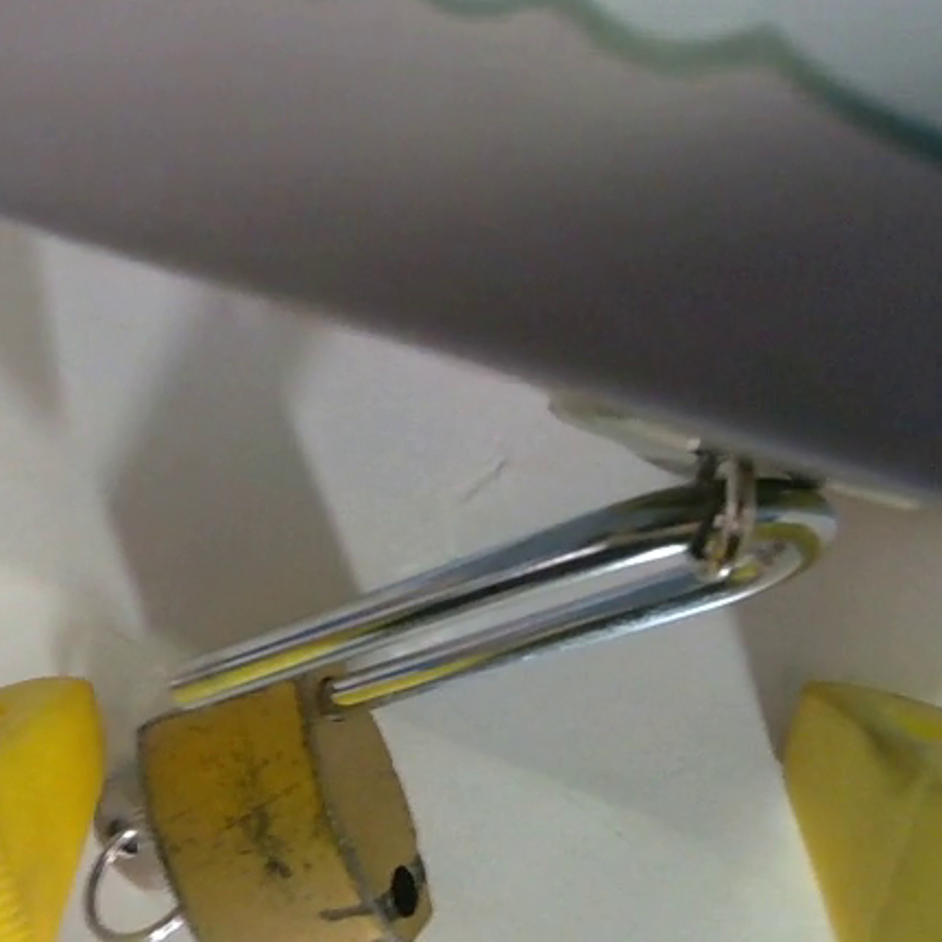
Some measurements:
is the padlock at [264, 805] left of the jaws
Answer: yes
